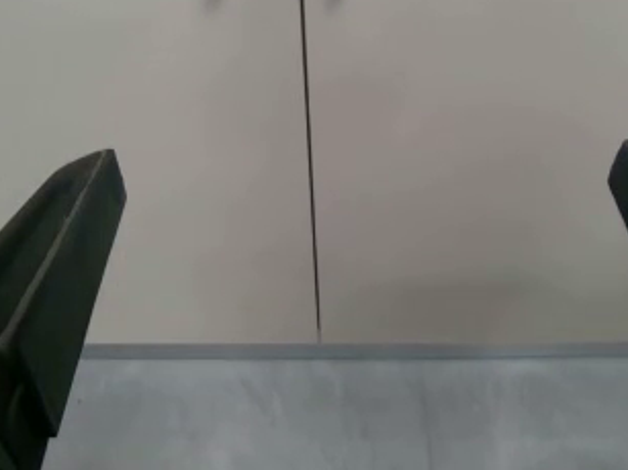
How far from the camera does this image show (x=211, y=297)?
59.2cm

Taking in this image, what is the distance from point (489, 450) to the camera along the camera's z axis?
0.685 metres

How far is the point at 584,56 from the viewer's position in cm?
41.7

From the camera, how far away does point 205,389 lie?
0.732 m

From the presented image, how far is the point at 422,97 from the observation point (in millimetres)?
438

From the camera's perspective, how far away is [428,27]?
15.81 inches

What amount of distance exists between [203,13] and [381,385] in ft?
1.515

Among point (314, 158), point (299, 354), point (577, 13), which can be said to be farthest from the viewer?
point (299, 354)

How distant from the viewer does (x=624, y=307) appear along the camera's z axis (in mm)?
606

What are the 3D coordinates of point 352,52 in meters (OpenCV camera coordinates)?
(0.024, -0.114, 0.413)

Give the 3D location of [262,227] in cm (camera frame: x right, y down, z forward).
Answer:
(-4.0, -0.6, 52.6)

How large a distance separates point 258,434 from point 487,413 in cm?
23.8

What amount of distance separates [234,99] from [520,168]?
211 millimetres

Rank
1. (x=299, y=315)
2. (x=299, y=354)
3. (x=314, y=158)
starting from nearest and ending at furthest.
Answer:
1. (x=314, y=158)
2. (x=299, y=315)
3. (x=299, y=354)

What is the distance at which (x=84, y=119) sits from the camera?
17.95 inches

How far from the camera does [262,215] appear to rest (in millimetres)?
517

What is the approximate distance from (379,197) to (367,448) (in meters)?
0.308

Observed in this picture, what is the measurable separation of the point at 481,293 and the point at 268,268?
0.613ft

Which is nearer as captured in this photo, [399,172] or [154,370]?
[399,172]

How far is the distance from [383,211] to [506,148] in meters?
0.102

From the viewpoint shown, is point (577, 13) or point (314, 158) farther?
point (314, 158)

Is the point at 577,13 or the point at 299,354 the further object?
the point at 299,354

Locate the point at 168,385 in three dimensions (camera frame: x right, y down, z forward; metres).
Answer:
(-0.156, 0.161, 0.735)
